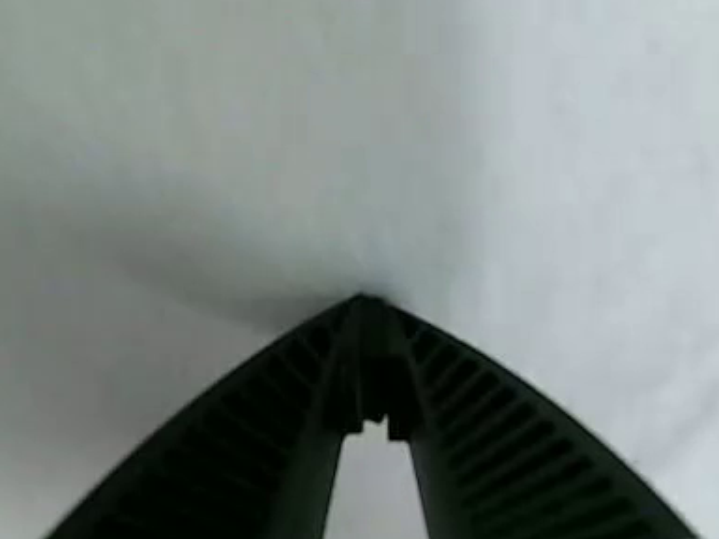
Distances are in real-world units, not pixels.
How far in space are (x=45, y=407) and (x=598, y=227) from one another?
4.01 inches

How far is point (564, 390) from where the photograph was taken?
15.8 cm

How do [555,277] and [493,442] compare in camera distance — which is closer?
[493,442]

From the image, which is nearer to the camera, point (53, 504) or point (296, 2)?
point (296, 2)

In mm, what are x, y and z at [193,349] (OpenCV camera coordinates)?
(-29, 14, 153)

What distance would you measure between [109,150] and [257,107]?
0.079ft

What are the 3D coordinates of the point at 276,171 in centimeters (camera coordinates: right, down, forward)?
(-1.3, -1.6, 13.4)

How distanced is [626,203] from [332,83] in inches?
2.07

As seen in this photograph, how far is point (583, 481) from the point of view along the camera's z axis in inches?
3.67

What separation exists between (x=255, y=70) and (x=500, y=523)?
0.240 feet

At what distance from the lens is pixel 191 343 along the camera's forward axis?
0.499ft

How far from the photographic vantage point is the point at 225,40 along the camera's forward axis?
0.406 feet

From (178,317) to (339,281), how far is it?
0.028 m

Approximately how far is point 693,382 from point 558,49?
7.1 cm

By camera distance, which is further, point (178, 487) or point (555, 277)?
point (555, 277)

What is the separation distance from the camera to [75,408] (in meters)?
0.159

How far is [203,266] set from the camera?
0.144m

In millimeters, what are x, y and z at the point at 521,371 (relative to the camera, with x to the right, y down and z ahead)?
(30, 19, 156)

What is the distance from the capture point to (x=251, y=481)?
0.314ft

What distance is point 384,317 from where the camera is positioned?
13.0 cm

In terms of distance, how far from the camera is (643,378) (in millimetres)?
157
